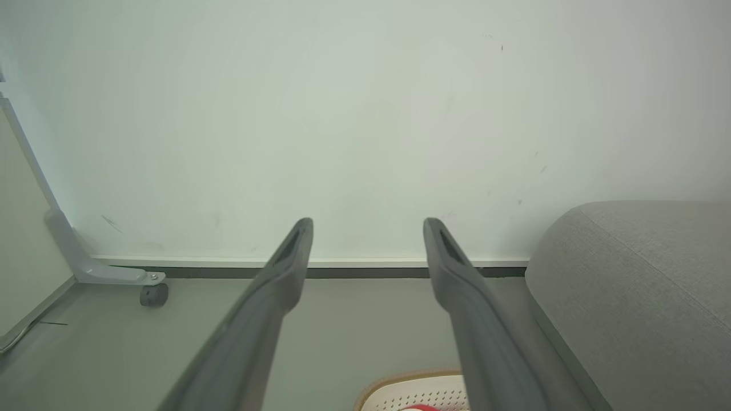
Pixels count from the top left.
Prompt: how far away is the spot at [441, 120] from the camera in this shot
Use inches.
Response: around 23.2 inches

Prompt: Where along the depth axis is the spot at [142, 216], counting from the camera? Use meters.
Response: around 0.643 meters

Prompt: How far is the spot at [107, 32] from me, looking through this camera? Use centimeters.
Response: around 45.9 centimeters

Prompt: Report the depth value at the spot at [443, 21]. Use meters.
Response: around 0.498 meters

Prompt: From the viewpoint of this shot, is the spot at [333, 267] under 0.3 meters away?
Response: no

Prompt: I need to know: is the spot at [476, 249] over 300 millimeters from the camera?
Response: yes

